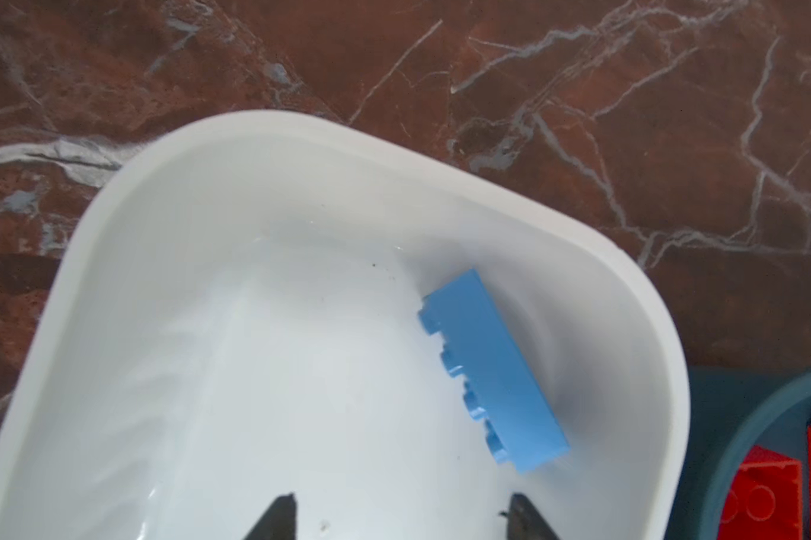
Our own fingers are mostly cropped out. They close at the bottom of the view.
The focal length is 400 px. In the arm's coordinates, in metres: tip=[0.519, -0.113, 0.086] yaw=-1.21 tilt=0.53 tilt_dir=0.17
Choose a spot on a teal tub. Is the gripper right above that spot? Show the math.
Teal tub: pixel (756, 433)
Going straight down, the gripper lands at: (378, 437)
Gap right in the image ≈ 0.100 m
Gap up in the image ≈ 0.016 m
Image right, in the arm's axes = (cos(yaw), sin(yaw)) = (cos(-1.21), sin(-1.21)) = (0.353, -0.936)
Image up, in the arm's axes = (-sin(yaw), cos(yaw)) = (0.936, 0.353)
Move = gap right × image right + gap up × image up = 0.100 × (0.353, -0.936) + 0.016 × (0.936, 0.353) = (0.050, -0.088) m
Goal = tip + move = (0.519, -0.113) + (0.050, -0.088) = (0.569, -0.201) m
Distance to move = √(0.050² + (-0.088)²) = 0.101 m
Lined up (within 0.02 m)? 0.101 ≥ 0.02, so no
